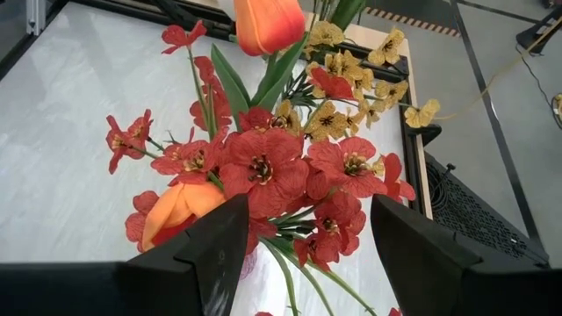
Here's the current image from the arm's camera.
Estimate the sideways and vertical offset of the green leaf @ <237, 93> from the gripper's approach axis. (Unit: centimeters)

4.0 cm left and 3.3 cm up

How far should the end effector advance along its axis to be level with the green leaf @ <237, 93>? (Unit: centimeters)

8.0 cm

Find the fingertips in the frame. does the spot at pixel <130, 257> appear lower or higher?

lower

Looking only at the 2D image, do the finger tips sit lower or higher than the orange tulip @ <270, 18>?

lower

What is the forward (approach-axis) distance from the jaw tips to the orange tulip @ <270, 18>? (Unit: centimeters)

5.6 cm

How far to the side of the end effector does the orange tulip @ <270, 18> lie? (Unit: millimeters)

18 mm left

